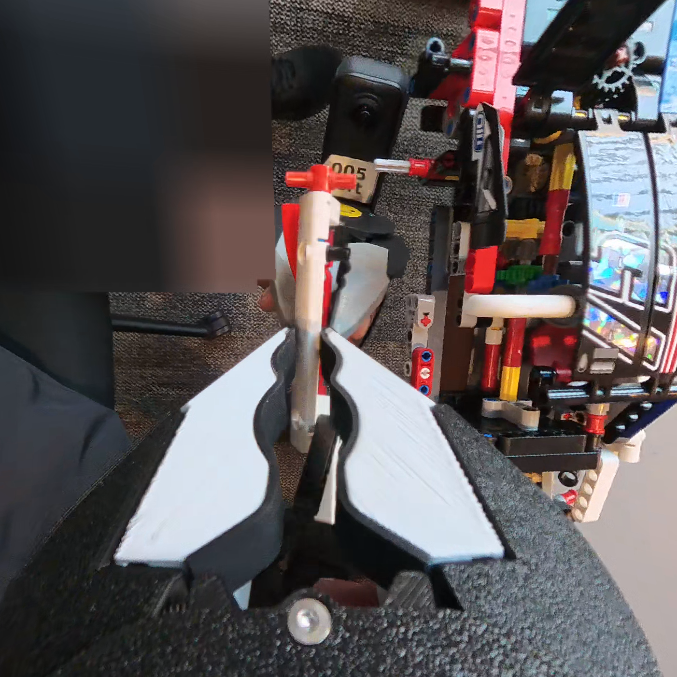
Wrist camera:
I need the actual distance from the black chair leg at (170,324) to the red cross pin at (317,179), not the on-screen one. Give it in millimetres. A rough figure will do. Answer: Around 653 mm
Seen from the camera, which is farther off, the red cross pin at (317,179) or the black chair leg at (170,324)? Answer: The black chair leg
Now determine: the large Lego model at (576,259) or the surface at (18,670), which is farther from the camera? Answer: The large Lego model at (576,259)
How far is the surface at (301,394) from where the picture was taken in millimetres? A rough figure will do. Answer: Around 140 mm
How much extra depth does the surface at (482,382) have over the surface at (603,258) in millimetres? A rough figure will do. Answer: Around 34 mm
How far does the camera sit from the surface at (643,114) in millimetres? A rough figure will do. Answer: Around 142 mm
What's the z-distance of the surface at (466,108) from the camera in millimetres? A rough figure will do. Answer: Around 144 mm
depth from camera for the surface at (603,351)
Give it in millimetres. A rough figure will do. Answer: Around 132 mm
